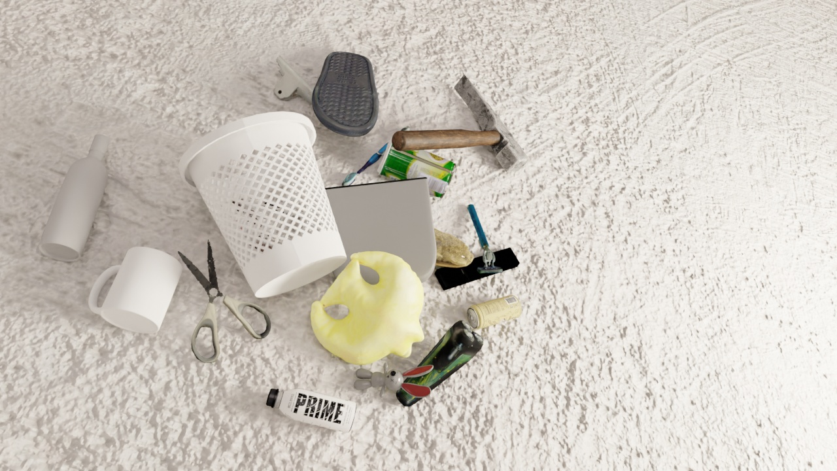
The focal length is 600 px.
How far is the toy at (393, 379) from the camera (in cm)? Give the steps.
Opposite edges: (355, 374), (431, 370)
Actual span across the line of sight ≈ 10.5 cm
Apparent span = √((431 - 355)² + (374 - 370)²) = 76 px
Distance = focal length · actual span / apparent span = 600 · 10.5 / 76 = 82.9 cm
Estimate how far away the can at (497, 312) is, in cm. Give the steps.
Opposite edges: (467, 319), (521, 304)
Actual span across the line of sight ≈ 8.8 cm
Apparent span = √((521 - 467)² + (319 - 304)²) = 56 px
Distance = focal length · actual span / apparent span = 600 · 8.8 / 56 = 94.3 cm
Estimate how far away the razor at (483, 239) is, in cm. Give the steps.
Opposite edges: (467, 205), (498, 273)
Actual span across the line of sight ≈ 12.4 cm
Apparent span = √((498 - 467)² + (273 - 205)²) = 75 px
Distance = focal length · actual span / apparent span = 600 · 12.4 / 75 = 99.2 cm
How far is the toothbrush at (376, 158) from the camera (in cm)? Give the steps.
Opposite edges: (343, 185), (407, 128)
Actual span across the line of sight ≈ 15.1 cm
Apparent span = √((407 - 343)² + (185 - 128)²) = 86 px
Distance = focal length · actual span / apparent span = 600 · 15.1 / 86 = 105.3 cm
